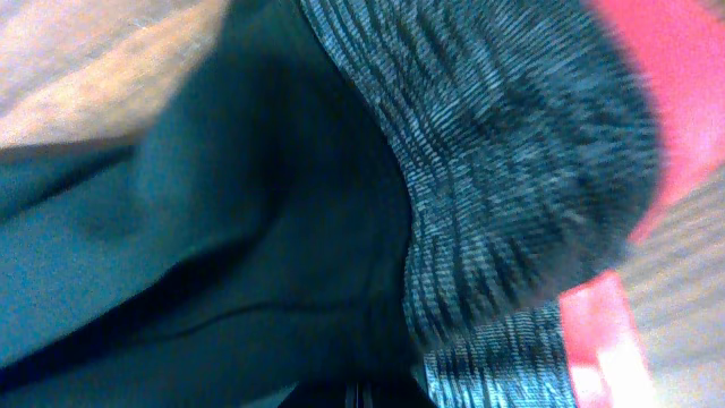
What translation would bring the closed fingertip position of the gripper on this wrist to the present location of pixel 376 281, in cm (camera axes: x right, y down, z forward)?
(0.6, -0.7, 3.7)

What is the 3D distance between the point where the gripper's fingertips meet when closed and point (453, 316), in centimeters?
4.4

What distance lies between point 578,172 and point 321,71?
0.09m

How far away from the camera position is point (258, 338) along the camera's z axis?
14.2cm

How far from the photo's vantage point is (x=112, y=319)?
0.15 meters

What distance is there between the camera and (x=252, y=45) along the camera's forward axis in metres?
0.12

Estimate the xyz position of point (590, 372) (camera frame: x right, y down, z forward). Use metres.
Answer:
(0.076, 0.056, 0.119)

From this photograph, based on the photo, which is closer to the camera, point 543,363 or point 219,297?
point 543,363

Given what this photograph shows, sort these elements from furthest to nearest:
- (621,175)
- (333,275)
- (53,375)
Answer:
(53,375) > (333,275) > (621,175)

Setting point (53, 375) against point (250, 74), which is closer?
point (250, 74)

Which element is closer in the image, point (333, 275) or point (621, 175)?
point (621, 175)

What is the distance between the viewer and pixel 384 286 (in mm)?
131

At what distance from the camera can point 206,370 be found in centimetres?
14.6

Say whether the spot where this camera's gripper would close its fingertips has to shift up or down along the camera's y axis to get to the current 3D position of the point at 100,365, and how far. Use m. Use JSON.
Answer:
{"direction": "down", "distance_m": 0.034}

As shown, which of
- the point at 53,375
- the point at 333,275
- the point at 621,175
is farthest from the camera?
the point at 53,375

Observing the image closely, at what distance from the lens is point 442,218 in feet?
0.41

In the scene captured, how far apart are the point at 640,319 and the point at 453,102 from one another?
0.304 feet

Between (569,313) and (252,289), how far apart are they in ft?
0.36

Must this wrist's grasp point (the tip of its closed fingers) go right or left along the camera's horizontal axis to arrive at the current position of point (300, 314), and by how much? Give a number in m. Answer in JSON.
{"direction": "left", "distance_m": 0.022}

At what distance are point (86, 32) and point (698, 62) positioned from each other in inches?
7.78

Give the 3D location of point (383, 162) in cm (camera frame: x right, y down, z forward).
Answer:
(0.8, -1.4, 12.8)

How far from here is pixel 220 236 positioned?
0.13 metres

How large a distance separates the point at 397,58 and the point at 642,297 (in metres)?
0.11

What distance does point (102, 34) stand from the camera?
13.1 cm

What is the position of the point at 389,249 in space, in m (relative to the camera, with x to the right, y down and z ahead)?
(0.011, 0.017, 0.130)

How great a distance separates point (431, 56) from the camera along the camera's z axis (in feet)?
0.39

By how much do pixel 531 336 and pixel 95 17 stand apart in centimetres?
18.7
